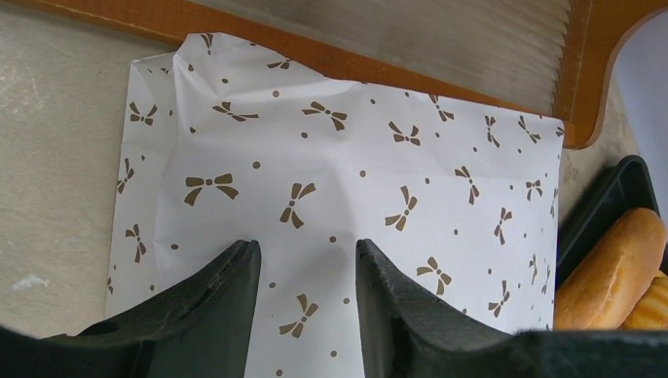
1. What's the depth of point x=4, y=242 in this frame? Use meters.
0.182
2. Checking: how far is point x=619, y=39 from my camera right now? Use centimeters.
34.4
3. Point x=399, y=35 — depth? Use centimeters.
27.9
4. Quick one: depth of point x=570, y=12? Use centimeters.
37.4
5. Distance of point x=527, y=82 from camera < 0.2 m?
no
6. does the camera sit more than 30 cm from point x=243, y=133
no
